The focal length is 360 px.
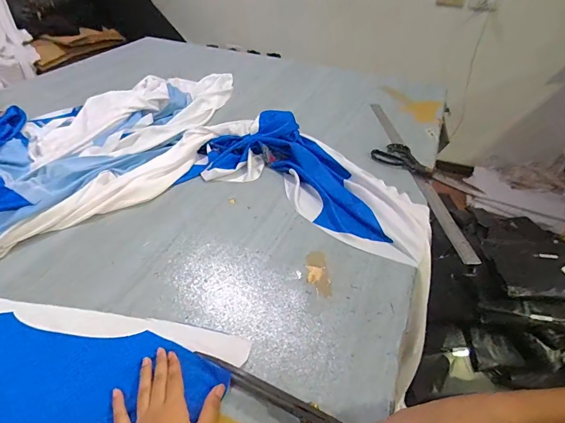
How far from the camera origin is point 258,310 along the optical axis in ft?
1.639

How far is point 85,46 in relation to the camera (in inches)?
72.76

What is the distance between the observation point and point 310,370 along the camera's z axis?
17.19 inches

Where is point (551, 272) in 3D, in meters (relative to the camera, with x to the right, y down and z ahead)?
(0.664, 0.152, 0.886)

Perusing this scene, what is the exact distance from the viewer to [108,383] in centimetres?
41.3

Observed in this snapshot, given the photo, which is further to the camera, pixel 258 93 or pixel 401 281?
pixel 258 93

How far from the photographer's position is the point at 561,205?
138.2cm

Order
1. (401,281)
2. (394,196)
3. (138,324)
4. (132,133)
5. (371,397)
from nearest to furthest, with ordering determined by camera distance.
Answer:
1. (371,397)
2. (138,324)
3. (401,281)
4. (394,196)
5. (132,133)

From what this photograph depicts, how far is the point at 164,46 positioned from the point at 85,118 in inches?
34.54

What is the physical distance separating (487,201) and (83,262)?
1.673 m

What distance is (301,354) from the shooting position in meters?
0.452

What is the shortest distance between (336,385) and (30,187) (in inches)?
23.42

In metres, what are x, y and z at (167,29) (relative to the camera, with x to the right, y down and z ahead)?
(-0.740, -1.174, 2.303)

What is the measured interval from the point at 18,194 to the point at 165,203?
23.2 centimetres

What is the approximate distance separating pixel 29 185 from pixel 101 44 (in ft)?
5.232

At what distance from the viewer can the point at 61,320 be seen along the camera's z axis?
479 millimetres

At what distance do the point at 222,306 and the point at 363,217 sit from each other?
0.292 meters

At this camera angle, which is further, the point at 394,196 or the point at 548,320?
the point at 548,320

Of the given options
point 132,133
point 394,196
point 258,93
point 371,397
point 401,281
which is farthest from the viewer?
point 258,93

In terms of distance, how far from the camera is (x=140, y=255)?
0.573m

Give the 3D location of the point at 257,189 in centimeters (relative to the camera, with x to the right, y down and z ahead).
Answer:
(-5.1, -4.4, 72.3)

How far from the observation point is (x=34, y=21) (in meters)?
1.759

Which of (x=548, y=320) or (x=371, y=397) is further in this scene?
(x=548, y=320)
